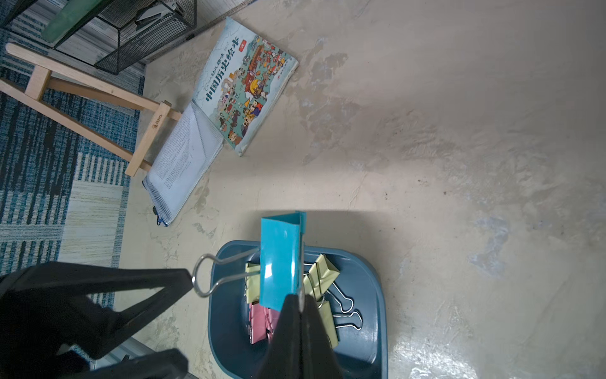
Operator: Depth ordering question: the spot at (x=53, y=254) in front of the spot at (x=317, y=341) relative to the camera? Reply YES or NO.
Robot: NO
Operator: Is the separation between the spot at (x=320, y=328) and the camera under 0.12 m? Reply YES or NO.
Robot: YES
Operator: What's the depth of the spot at (x=470, y=220) in this frame in meters? Leave out the unit.
Robot: 0.236
Operator: How far back from the lens is the spot at (x=219, y=272) in meters? Leave out the unit.
Robot: 0.327
Operator: Farther one, the spot at (x=338, y=156) or the spot at (x=424, y=333)?
Robot: spot at (x=338, y=156)
Operator: If you stretched a string from the spot at (x=219, y=272) straight to the spot at (x=53, y=254), how long would it be in meters? Leave out the unit.
Robot: 0.533
Operator: distance the spot at (x=320, y=328) and the spot at (x=338, y=156)
Measure in meters. Leave out the unit.
Robot: 0.267
